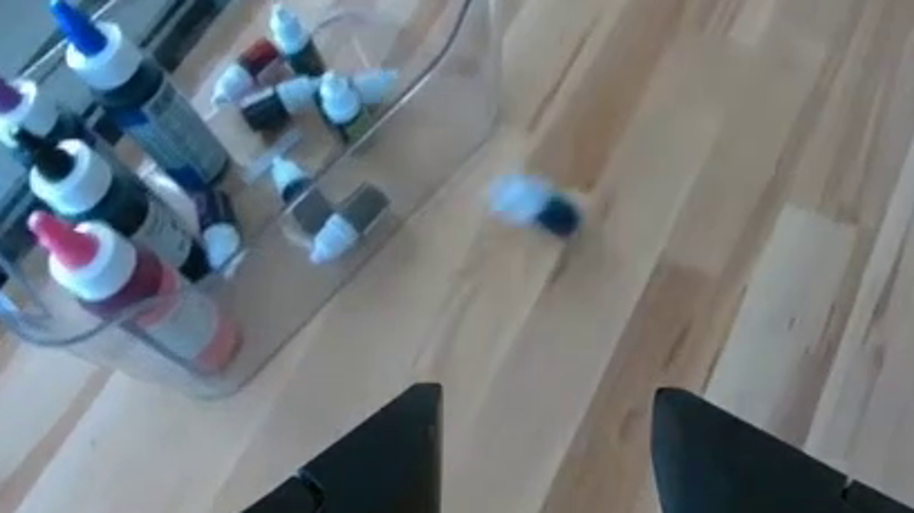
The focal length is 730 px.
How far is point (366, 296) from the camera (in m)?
0.362
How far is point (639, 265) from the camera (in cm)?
34.9
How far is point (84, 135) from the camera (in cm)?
32.4
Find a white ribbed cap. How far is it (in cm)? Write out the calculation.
Location: (108, 68)
Opposite edges: (81, 77), (124, 38)
Apparent size = sqrt((124 - 81)**2 + (77 - 38)**2) = 58 px
Actual size ~ 2.6 cm
Depth = focal length * actual size / apparent size = 730 * 2.6 / 58 = 32.7 cm
